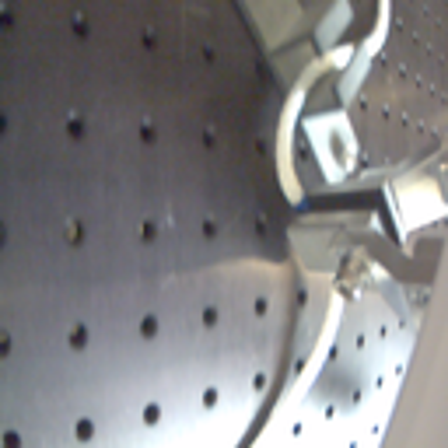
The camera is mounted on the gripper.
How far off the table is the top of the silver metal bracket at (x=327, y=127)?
Around 2.9 cm.

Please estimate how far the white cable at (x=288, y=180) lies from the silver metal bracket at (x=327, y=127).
Around 3.8 cm.

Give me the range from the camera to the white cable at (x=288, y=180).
Around 14.6 cm.

